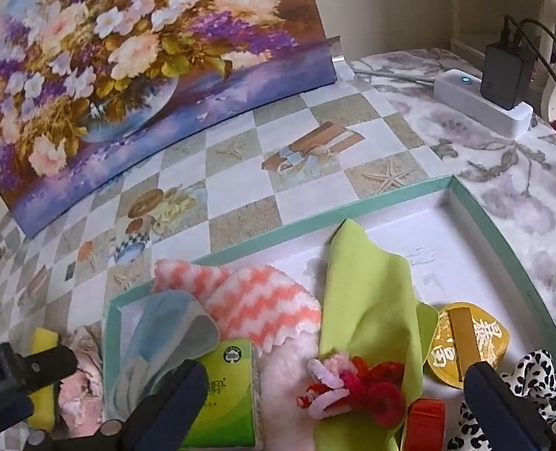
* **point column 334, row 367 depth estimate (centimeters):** 14.5
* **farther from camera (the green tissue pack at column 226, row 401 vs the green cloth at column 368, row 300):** green cloth
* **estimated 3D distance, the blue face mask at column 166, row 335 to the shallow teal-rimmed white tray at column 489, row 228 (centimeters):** 21.6
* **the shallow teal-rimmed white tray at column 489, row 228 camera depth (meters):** 0.171
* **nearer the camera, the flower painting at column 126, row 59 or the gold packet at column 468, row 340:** gold packet
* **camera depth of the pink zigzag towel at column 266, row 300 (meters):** 0.185
